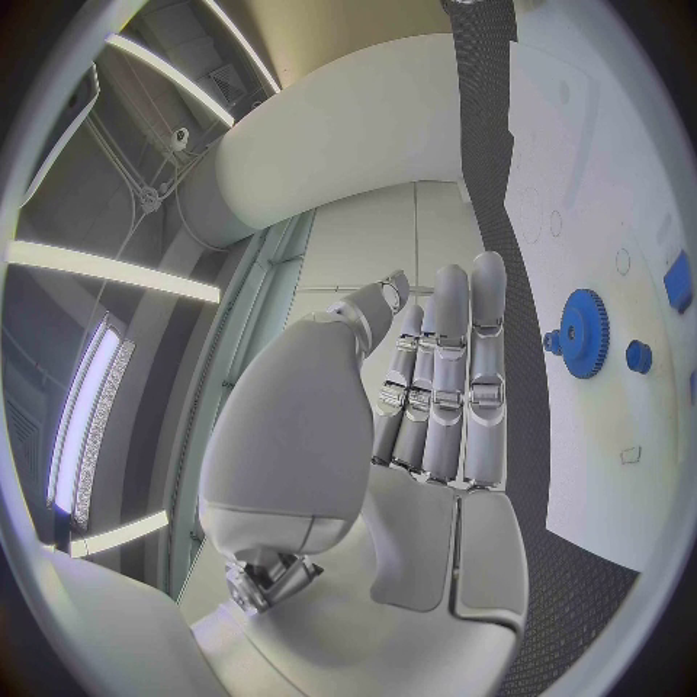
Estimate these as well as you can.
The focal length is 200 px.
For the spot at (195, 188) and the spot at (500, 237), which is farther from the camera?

the spot at (195, 188)

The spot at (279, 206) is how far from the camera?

1.285 meters

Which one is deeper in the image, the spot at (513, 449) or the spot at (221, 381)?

the spot at (221, 381)

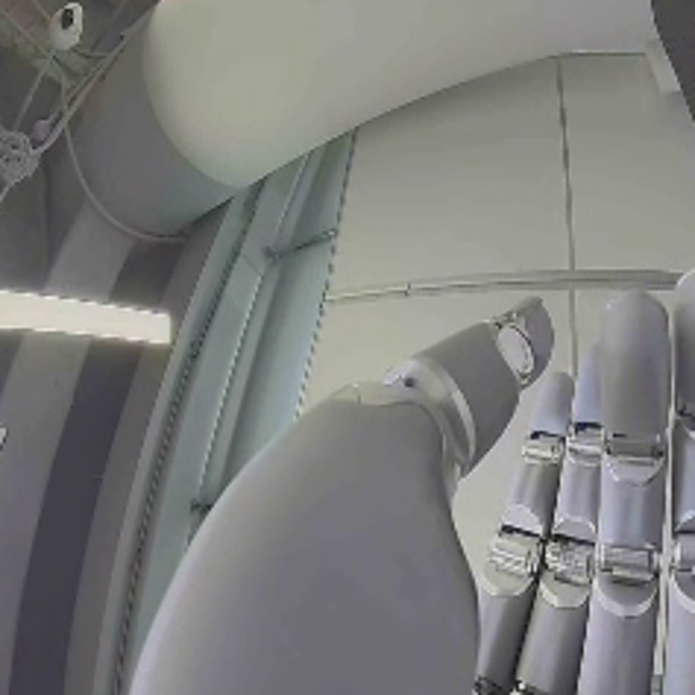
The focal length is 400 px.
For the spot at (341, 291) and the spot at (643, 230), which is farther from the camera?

the spot at (341, 291)

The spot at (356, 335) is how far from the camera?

1.383 meters

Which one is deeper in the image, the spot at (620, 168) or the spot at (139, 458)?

the spot at (139, 458)

